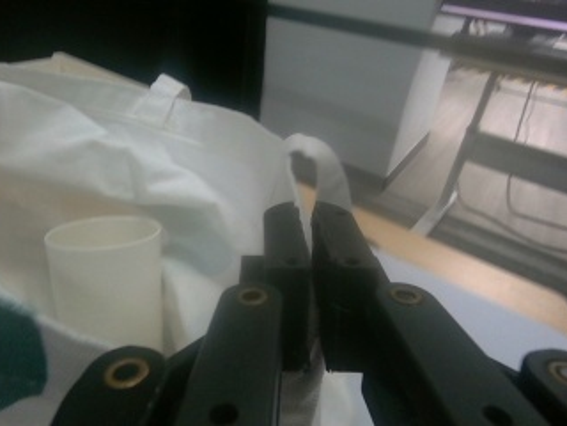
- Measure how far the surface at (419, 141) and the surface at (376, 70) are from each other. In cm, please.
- 75 centimeters
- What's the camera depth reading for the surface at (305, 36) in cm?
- 178 centimeters
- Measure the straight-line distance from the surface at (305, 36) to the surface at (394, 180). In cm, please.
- 83 centimeters
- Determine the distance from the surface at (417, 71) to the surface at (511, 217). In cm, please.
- 84 centimeters
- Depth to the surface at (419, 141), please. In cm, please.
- 229 centimeters
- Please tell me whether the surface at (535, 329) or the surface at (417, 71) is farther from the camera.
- the surface at (417, 71)
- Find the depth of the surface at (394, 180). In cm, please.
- 202 centimeters
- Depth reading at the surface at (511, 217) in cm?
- 186 centimeters
